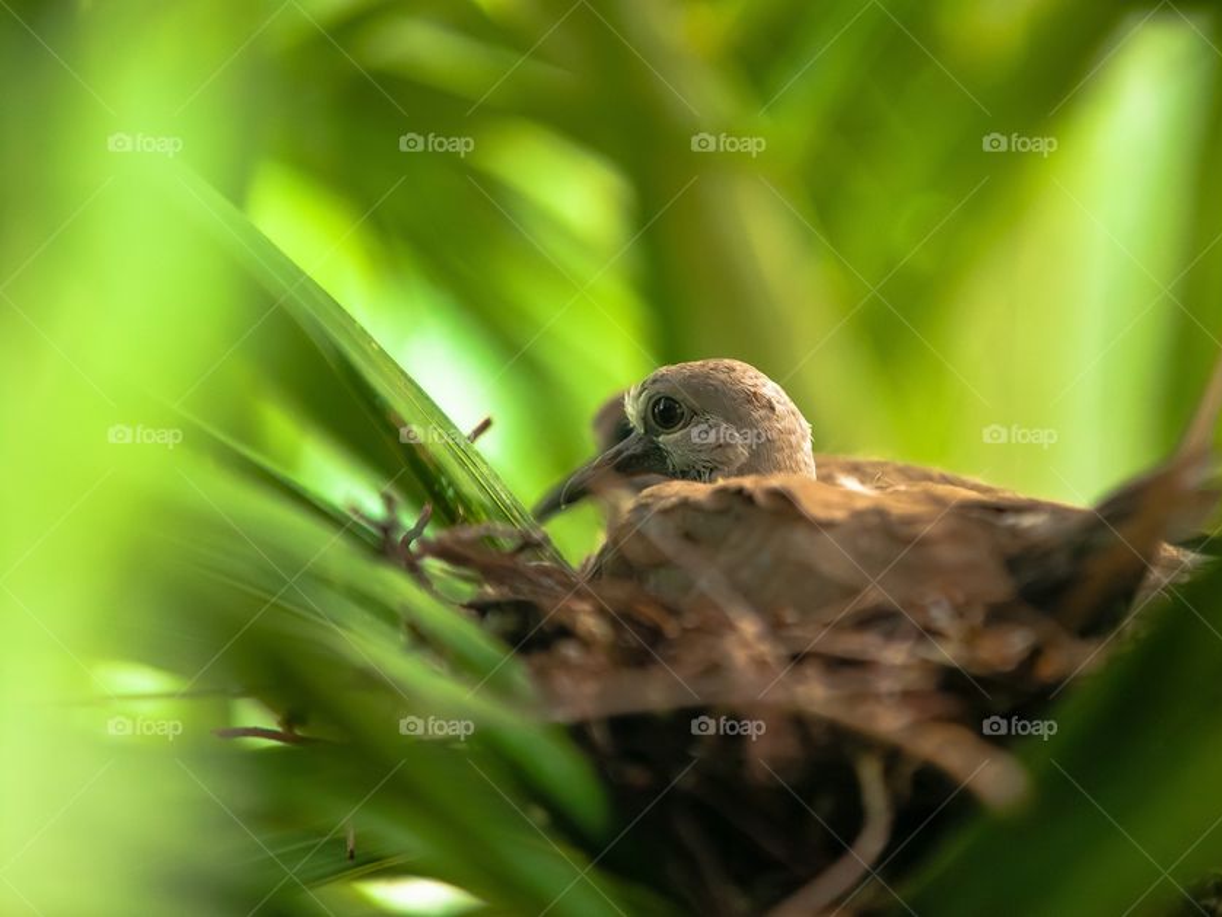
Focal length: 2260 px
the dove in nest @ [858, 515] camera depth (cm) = 38
